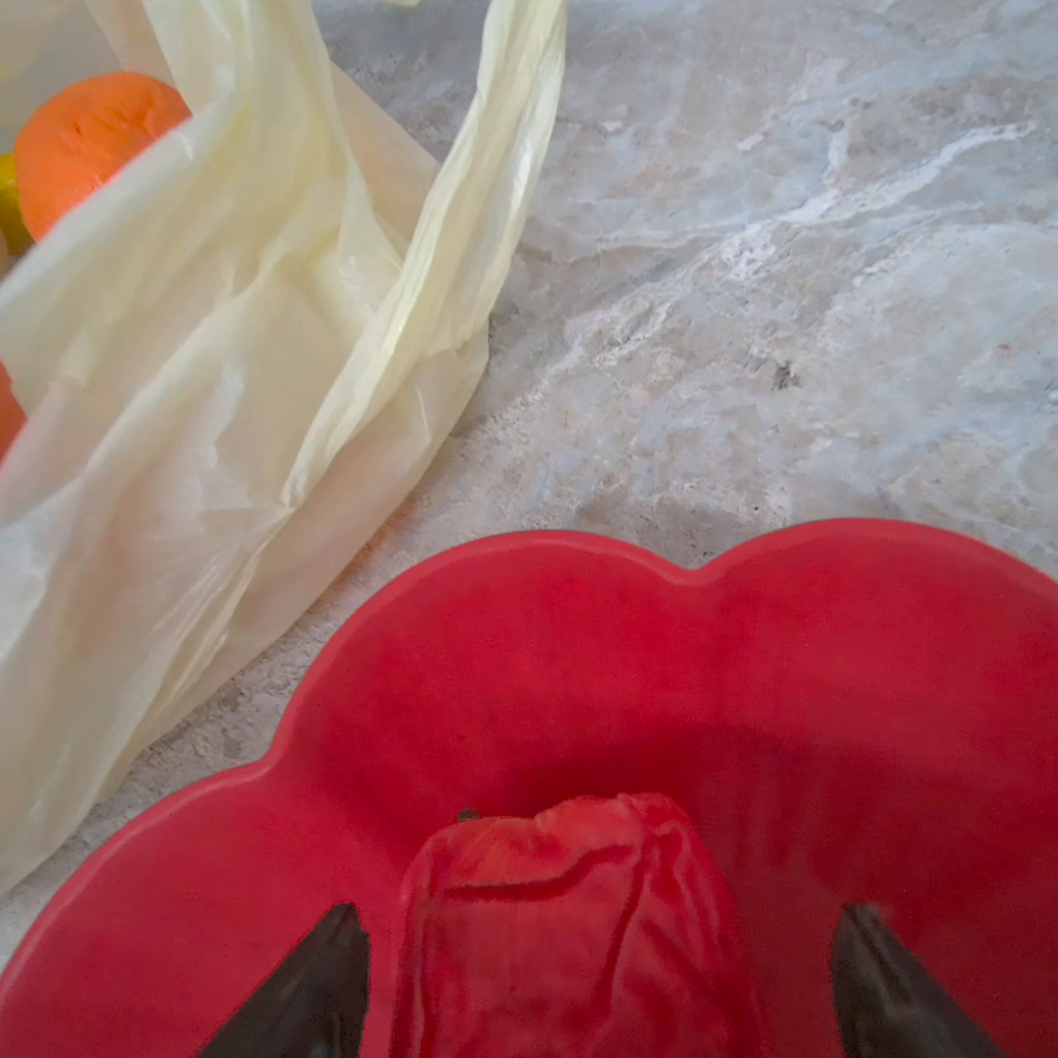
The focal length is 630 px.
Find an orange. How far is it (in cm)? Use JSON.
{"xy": [120, 110], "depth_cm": 18.6}
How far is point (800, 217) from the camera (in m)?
0.220
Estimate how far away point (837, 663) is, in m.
0.126
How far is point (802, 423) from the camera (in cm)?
19.1
